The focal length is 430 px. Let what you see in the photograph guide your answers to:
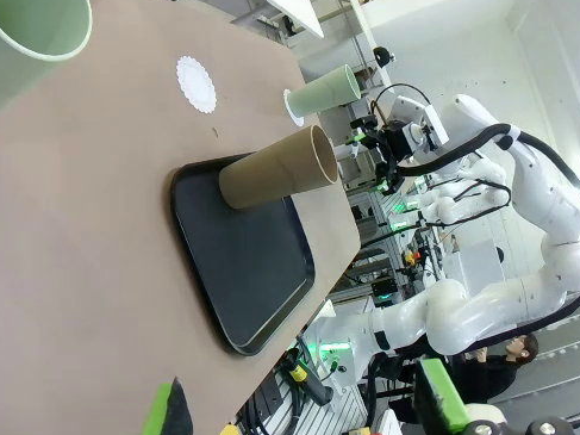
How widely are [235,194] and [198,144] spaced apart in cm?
9.0

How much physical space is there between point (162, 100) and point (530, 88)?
4783 mm

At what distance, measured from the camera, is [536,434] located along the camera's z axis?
86mm

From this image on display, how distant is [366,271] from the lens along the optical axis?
8.896ft

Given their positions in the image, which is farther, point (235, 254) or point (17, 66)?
point (235, 254)

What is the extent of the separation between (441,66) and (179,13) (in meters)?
4.461

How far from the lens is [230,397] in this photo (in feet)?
1.616

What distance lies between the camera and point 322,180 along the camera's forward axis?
1.829ft

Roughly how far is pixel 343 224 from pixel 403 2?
11.954ft

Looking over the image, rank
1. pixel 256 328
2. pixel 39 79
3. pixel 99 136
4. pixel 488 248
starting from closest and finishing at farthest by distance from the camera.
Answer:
pixel 39 79
pixel 99 136
pixel 256 328
pixel 488 248

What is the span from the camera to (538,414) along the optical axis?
2786 mm

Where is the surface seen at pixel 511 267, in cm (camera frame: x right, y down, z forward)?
(230.2, 52.0, 406.8)

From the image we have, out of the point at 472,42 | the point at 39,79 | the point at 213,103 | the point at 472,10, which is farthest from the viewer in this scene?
the point at 472,42

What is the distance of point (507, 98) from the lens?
426.7cm

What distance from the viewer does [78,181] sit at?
1.266 ft

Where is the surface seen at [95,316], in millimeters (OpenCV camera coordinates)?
(-177, 89, 359)

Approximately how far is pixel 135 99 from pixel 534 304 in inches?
34.80

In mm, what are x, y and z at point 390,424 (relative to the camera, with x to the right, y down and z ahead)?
(310, 649, 1219)

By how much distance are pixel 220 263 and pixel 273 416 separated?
423mm

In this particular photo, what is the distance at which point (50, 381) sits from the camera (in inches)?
11.54

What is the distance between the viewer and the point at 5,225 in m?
0.299

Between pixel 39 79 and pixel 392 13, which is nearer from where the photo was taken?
pixel 39 79

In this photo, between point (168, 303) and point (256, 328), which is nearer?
point (168, 303)
